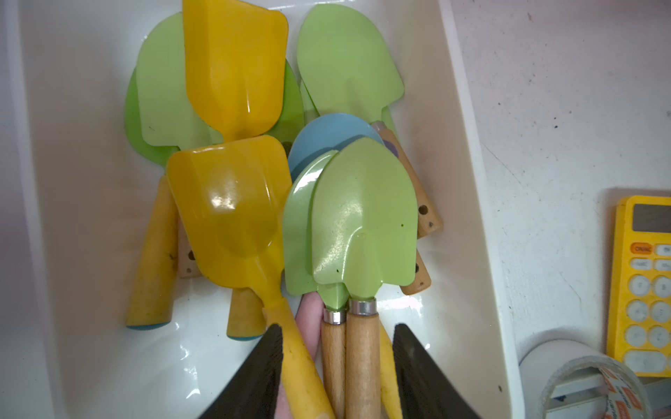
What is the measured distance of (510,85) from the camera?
0.206m

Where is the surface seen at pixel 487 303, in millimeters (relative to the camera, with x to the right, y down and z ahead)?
(87, 52, 135)

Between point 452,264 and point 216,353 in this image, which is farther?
point 216,353

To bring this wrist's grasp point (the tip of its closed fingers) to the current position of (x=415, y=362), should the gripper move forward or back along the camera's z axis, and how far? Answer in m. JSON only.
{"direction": "back", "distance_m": 0.023}

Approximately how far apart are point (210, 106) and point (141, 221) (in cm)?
10.0

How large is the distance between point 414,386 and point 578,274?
0.225 metres

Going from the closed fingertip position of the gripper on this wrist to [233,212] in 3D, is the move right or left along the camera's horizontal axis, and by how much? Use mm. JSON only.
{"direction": "left", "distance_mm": 61}

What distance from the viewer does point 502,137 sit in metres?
0.204

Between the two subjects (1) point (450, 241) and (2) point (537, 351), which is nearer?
(1) point (450, 241)

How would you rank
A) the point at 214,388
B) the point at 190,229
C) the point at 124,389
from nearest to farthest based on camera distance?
the point at 190,229
the point at 124,389
the point at 214,388

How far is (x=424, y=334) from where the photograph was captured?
19.1cm

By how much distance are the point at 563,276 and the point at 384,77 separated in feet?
0.719

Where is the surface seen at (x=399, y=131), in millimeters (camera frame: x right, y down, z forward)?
(52, -58, 193)

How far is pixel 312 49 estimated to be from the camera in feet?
0.620

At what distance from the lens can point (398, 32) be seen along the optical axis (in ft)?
0.604

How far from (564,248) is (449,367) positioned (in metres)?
0.140

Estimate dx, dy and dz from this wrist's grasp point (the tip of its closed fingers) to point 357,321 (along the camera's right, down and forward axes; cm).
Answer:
(1.4, 2.1, 6.0)

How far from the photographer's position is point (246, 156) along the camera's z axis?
0.459 ft

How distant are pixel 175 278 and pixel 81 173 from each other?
0.084 metres

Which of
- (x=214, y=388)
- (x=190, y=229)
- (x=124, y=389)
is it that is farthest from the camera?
(x=214, y=388)

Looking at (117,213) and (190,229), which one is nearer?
(190,229)

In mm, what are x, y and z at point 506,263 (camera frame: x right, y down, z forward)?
(145, 46, 199)

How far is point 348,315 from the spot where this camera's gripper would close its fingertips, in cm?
6.9

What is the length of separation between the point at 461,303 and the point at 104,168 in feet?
0.856

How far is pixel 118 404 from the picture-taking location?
0.479 ft

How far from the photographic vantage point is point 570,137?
0.205 meters

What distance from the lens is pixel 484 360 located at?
0.142 metres
